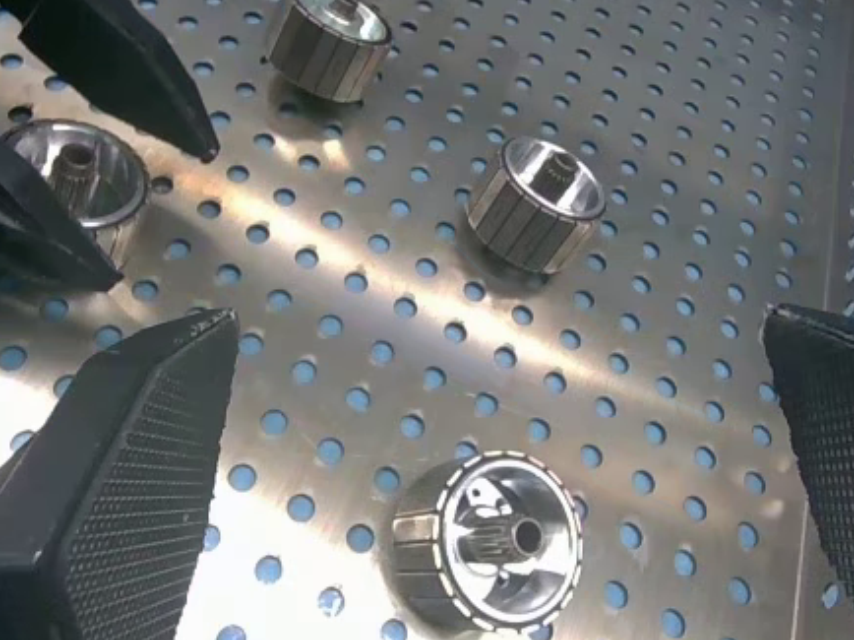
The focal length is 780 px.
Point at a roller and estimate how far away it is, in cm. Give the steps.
Position in the image: (502, 542)
Endpoints: (390, 541), (581, 541)
Size in the image = 581 − 390 = 191 px
Physical size ≈ 4.3 cm
Distance = focal length × physical size ÷ size in the image = 780 × 4.3 ÷ 191 = 17.6 cm
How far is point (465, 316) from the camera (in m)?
0.221
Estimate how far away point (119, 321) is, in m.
0.191
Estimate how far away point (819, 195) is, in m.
0.295
